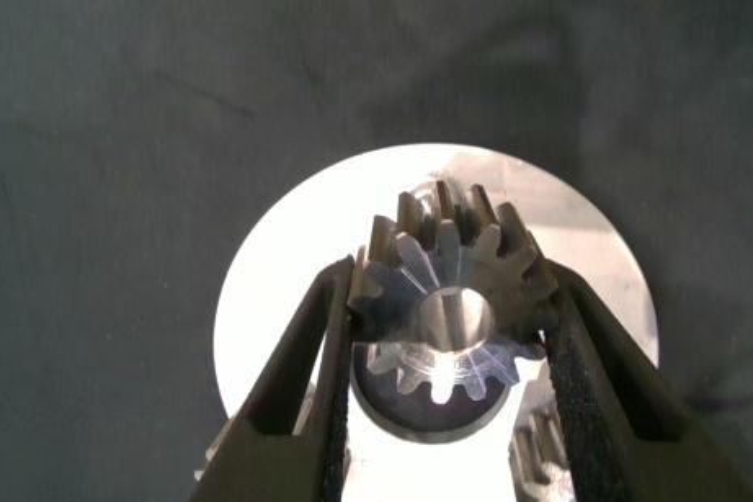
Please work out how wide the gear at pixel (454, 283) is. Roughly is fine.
4 centimetres
